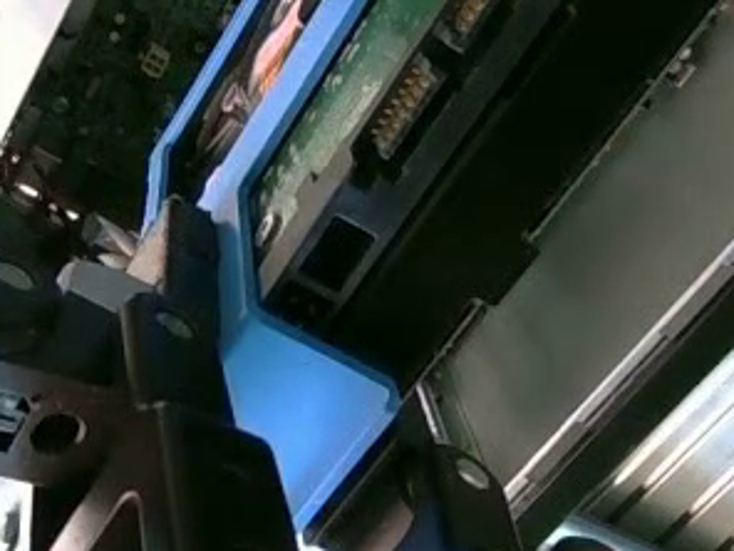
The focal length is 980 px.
[request] What's the camera's distance to the spot at column 598, row 393? [mm] No need to be exact. Say it as you would aloud.
[reply] three hundred eighty-three millimetres
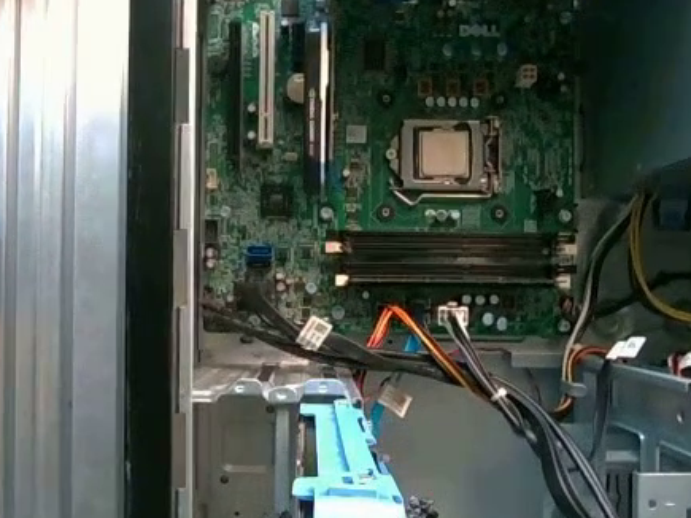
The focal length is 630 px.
[request] What's the camera's distance to the spot at column 99, row 261? [mm] No need to be exact. Say it as you would aloud.
[reply] four hundred eighteen millimetres
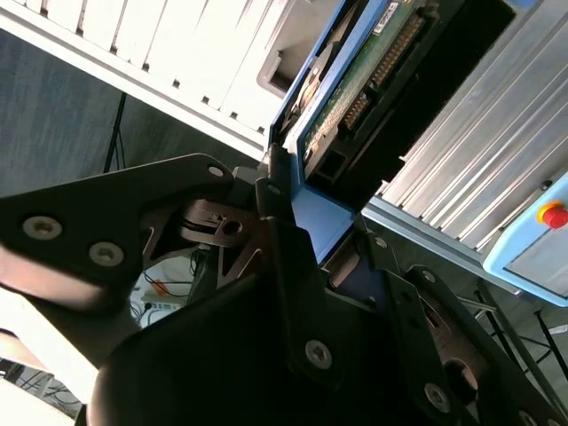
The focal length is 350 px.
[request] What's the camera's distance to the spot at column 293, row 263? [mm] No need to be exact. Say it as you would aloud.
[reply] eighty-six millimetres
